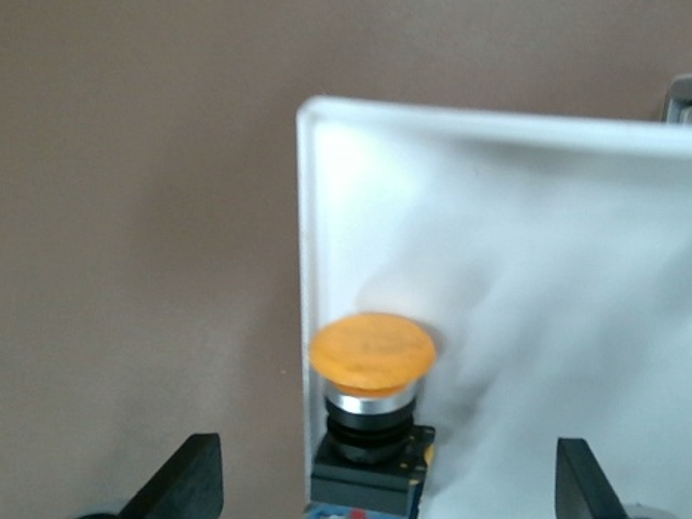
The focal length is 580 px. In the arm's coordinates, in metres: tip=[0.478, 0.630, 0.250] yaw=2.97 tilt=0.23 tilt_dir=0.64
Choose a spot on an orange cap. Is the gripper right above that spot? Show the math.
Orange cap: pixel (371, 353)
Spot straight below the gripper: (406, 414)
Error right in the picture: about -0.010 m
Error up in the picture: about 0.023 m
Picture right, in the arm's axes = (cos(yaw), sin(yaw)) = (cos(2.97), sin(2.97)) = (-0.985, 0.171)
Picture up, in the arm's axes = (-sin(yaw), cos(yaw)) = (-0.171, -0.985)
Move = error right * picture right + error up * picture up = -0.010 * (-0.985, 0.171) + 0.023 * (-0.171, -0.985) = (0.006, -0.024) m
Target = tip + move = (0.478, 0.630) + (0.006, -0.024) = (0.484, 0.606) m
Distance to move = sqrt(0.006^2 + (-0.024)^2) = 0.025 m
Lined up (within 0.02 m)? 0.025 >= 0.02, so no
